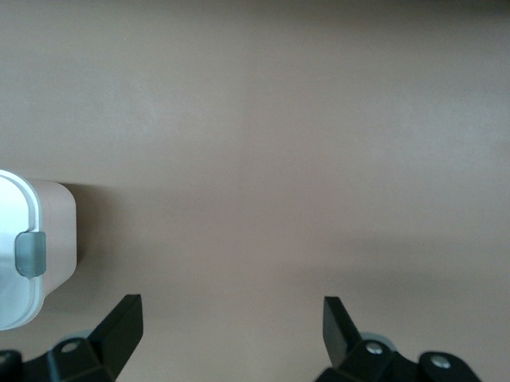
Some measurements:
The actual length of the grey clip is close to 6.6 cm.
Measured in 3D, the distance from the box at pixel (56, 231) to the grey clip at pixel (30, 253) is 8.0 cm.
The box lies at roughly 49.9 cm from the camera.
